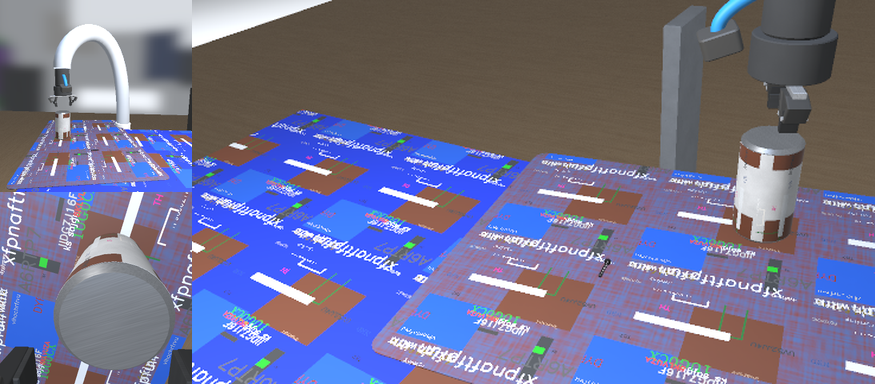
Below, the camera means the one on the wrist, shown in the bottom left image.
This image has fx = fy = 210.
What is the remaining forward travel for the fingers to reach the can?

It's 2.4 centimeters.

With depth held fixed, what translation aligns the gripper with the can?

Move 0.6 centimeters right and 1.5 centimeters up to align with the can.

